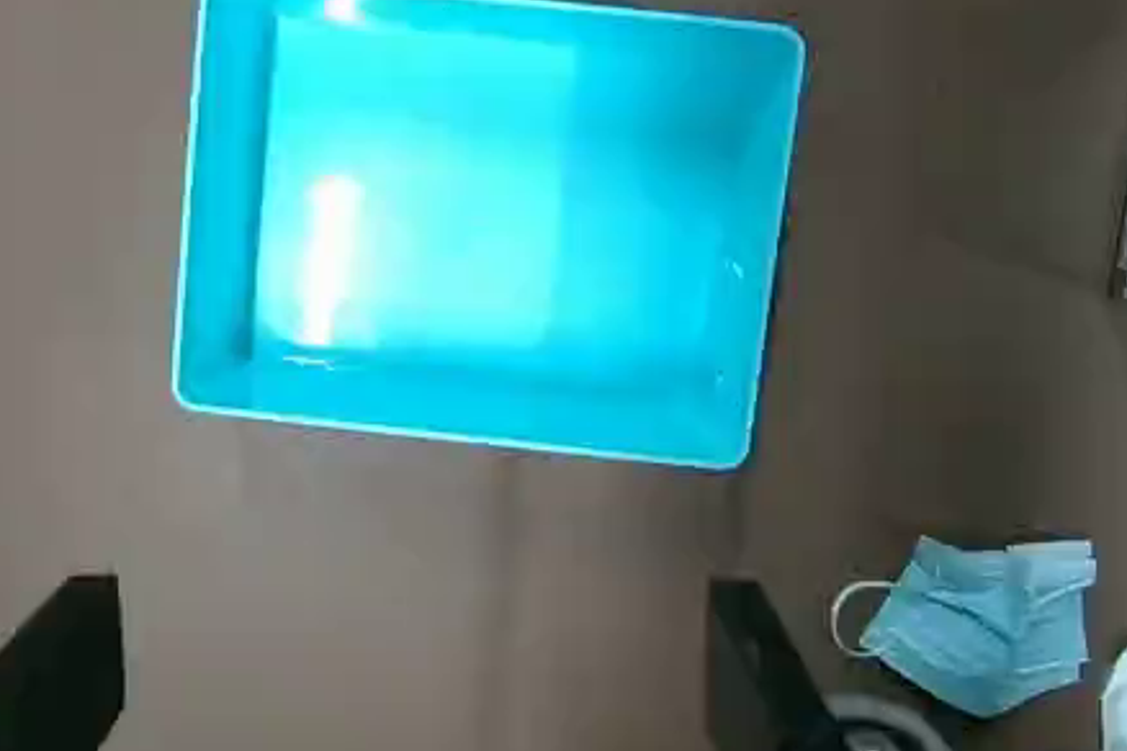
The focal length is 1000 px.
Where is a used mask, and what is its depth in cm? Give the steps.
Position in the image: (984, 626)
Edges: (964, 549), (964, 713)
Size in pixels = 713 - 549 = 164 px
Actual size ≈ 11.1 cm
Distance from the camera = focal length × actual size / size in pixels = 1000 × 11.1 / 164 = 67.7 cm
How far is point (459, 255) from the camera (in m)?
0.63
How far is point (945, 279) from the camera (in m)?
0.62
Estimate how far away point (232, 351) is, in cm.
60.8
